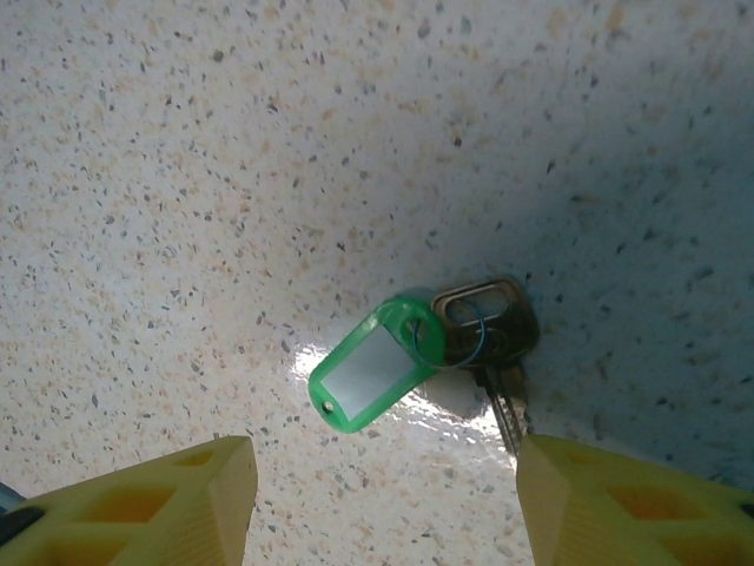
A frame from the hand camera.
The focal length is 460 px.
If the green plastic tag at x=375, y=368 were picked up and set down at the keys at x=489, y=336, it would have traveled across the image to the right.
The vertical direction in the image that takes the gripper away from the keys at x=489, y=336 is down.
